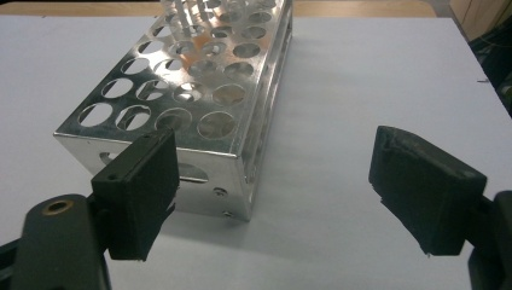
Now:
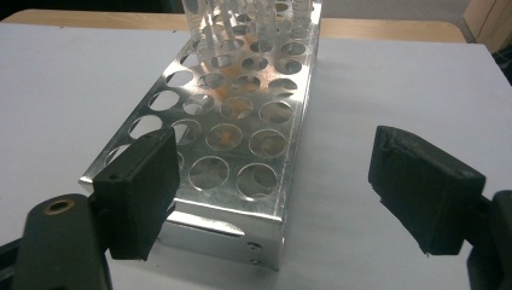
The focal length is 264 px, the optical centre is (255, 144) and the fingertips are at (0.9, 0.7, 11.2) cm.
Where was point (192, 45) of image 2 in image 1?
[165, 19]
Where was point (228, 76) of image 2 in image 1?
[197, 43]
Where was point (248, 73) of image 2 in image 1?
[216, 39]
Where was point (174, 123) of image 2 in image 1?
[144, 84]
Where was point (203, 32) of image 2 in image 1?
[175, 7]
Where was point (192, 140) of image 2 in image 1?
[159, 96]
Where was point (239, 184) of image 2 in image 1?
[200, 128]
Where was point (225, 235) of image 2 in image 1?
[192, 181]
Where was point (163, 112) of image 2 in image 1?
[134, 76]
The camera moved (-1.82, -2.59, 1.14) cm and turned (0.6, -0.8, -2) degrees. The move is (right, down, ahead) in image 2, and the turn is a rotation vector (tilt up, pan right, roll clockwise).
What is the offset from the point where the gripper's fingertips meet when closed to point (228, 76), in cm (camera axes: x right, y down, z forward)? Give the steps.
In image 1: (197, 43)
Lens distortion: small
Without the rotation = (197, 43) rotated by (-0.6, 0.8, 2) degrees = (205, 45)
Parallax in y = 45 - 76 = -31 px
Pixels from centre = 45 - 144 = -99 px
Depth = (focal length · move down - pixels from centre · move ahead) / parallax = (264 · (-2.59) - (-99) · 1.14) / (-31) = (-683.76 - (-112.86)) / (-31) = -570.9 / (-31) = 18.4 cm
Right of the camera = (x - centre x) · depth / focal length = (228 - 255) · 18.4 / 264 = -1.9 cm
Down from the camera = (y - centre y) · depth / focal length = (76 - 144) · 18.4 / 264 = -4.7 cm
Offset = (right, down, depth) - fingertips = (-1.9, -4.7, 18.4) - (0.9, 0.7, 11.2) = (-2.8, -5.4, 7.2) cm
If I closed now, would that point be between the fingertips? no
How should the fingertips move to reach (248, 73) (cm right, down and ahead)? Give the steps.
In image 1: (216, 39)
Lens distortion: small
Without the rotation = (216, 39) rotated by (-0.6, 0.8, 2) degrees = (224, 41)
Parallax in y = 41 - 73 = -32 px
Pixels from centre = 41 - 144 = -103 px
Depth = (focal length · move down - pixels from centre · move ahead) / parallax = (264 · (-2.59) - (-103) · 1.14) / (-32) = (-683.76 - (-117.42)) / (-32) = -566.34 / (-32) = 17.7 cm
Right of the camera = (x - centre x) · depth / focal length = (248 - 255) · 17.7 / 264 = -0.5 cm
Down from the camera = (y - centre y) · depth / focal length = (73 - 144) · 17.7 / 264 = -4.8 cm
Offset = (right, down, depth) - fingertips = (-0.5, -4.8, 17.7) - (0.9, 0.7, 11.2) = (-1.4, -5.5, 6.5) cm
If I closed now, would that point be between the fingertips? no
